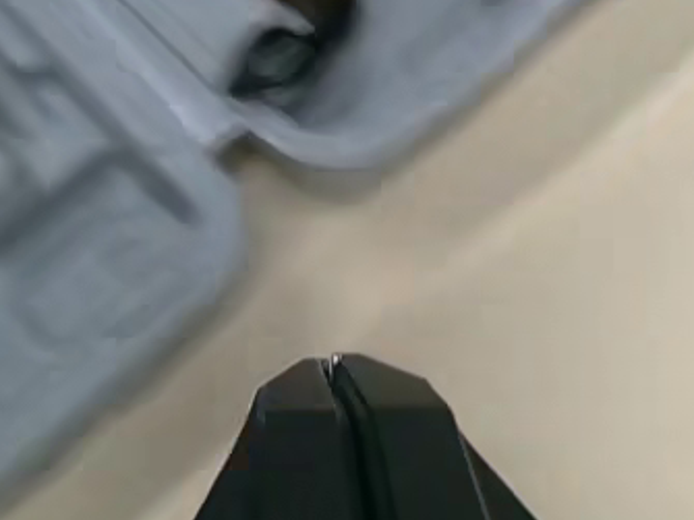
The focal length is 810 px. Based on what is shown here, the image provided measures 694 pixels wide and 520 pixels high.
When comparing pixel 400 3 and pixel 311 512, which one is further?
pixel 400 3

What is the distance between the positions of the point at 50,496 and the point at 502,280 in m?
0.082

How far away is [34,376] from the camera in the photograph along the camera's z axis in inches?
4.90

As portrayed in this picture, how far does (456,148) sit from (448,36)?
0.019 m

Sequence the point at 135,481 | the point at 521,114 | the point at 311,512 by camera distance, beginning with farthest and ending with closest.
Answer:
the point at 521,114 → the point at 135,481 → the point at 311,512

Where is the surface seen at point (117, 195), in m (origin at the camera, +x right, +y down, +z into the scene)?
(-0.039, -0.011, 0.136)

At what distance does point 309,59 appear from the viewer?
0.144 metres

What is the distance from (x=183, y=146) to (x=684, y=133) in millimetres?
84

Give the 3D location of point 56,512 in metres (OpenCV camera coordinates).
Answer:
(-0.047, 0.041, 0.125)

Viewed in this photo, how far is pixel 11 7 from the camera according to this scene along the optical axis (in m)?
0.145

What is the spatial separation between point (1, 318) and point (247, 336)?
0.042 metres

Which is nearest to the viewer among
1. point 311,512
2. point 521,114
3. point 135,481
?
point 311,512

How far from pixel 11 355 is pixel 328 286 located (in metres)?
0.054

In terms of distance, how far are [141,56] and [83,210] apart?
0.029 metres

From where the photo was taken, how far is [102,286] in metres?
0.130

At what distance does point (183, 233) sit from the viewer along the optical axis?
13.1 centimetres

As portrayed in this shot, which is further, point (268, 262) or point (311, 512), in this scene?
point (268, 262)

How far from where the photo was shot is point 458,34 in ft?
0.479

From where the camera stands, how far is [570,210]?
141 millimetres

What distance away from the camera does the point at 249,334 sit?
134 mm

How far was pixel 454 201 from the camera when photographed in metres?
0.142

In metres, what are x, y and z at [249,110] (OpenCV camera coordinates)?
(-0.016, -0.025, 0.136)
